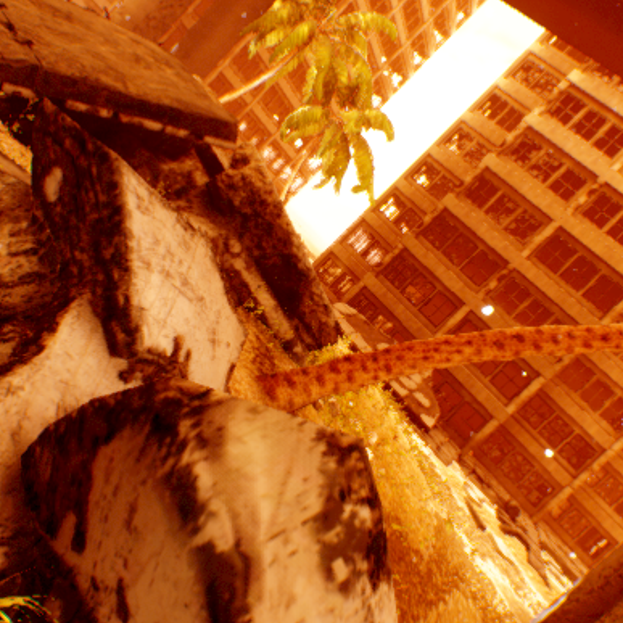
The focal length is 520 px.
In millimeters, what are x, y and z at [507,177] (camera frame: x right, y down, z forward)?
(10272, -6998, 26596)

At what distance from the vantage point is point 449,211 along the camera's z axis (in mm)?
27367

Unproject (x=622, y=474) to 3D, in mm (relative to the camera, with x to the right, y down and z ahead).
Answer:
(19044, 9934, 31306)

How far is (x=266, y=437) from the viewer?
172cm

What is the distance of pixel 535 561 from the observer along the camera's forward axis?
766 inches

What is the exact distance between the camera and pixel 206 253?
3628mm

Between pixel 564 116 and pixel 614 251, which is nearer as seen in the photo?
pixel 614 251

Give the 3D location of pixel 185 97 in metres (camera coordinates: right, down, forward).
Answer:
(-1.51, -2.59, 6.21)

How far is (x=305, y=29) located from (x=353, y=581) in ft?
76.5

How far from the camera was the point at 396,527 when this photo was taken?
10.8 m

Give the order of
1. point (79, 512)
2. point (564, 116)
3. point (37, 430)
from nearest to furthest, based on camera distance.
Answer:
point (79, 512) < point (37, 430) < point (564, 116)

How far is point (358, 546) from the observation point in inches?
64.9

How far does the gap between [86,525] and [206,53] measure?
23.1m

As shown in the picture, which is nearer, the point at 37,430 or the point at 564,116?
the point at 37,430

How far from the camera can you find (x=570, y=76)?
26433 mm

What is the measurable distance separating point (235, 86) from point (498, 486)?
33.1m

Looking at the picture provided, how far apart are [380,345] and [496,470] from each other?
1137cm

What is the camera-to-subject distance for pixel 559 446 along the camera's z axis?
28364 millimetres

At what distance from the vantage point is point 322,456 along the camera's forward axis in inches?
68.8

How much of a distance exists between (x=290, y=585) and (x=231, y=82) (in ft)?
137

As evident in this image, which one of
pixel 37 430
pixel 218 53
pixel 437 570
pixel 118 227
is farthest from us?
pixel 218 53

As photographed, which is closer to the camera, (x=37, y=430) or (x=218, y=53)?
(x=37, y=430)

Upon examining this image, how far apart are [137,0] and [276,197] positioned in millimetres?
15653
